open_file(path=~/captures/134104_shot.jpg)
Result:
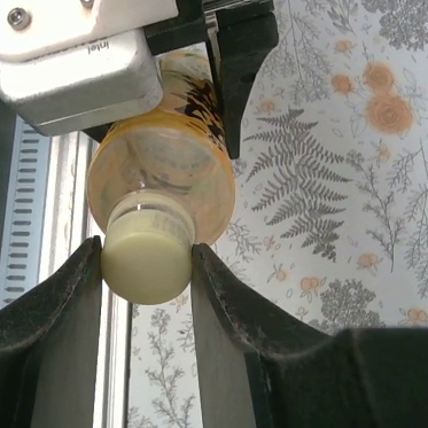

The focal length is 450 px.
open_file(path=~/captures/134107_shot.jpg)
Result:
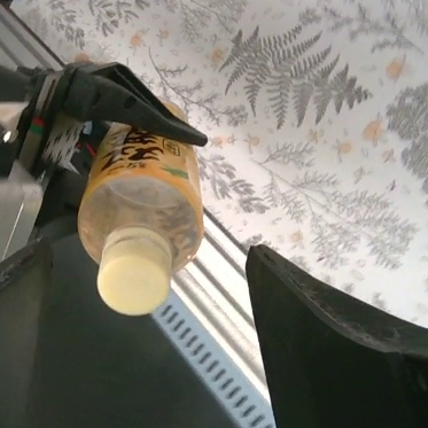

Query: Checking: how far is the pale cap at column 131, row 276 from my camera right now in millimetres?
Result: 179
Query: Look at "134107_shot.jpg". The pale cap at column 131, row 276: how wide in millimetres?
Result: 30
